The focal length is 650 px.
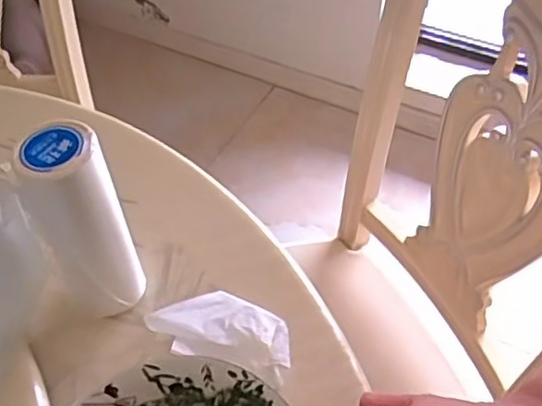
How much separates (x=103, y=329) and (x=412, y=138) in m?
1.163

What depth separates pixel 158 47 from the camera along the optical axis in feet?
6.043

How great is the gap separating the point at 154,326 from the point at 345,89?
3.834ft

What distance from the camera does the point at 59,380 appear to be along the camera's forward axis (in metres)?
0.581

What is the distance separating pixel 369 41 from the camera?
1.577 meters

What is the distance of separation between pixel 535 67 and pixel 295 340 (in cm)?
37.0

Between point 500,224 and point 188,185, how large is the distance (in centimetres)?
36.8

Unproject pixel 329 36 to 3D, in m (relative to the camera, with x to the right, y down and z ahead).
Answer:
(0.145, -0.417, 1.624)

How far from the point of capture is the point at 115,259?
58.9 cm

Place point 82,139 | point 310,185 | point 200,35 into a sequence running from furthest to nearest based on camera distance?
point 200,35 → point 310,185 → point 82,139

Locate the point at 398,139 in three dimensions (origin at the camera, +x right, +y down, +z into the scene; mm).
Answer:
(317, -158, 1619)

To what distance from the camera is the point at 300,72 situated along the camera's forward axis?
169.9cm

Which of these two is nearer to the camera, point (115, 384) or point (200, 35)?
point (115, 384)

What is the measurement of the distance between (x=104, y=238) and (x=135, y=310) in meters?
0.096

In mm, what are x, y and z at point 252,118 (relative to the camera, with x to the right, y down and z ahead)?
(-47, -216, 1659)

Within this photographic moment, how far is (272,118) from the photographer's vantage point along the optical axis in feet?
5.460

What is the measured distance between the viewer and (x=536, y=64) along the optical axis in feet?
2.183

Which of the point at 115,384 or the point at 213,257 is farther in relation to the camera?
the point at 213,257

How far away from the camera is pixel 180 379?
53.1cm

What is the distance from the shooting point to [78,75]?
3.734 feet

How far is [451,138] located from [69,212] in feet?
1.583

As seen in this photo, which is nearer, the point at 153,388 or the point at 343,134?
the point at 153,388

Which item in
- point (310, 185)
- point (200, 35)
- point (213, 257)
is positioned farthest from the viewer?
point (200, 35)
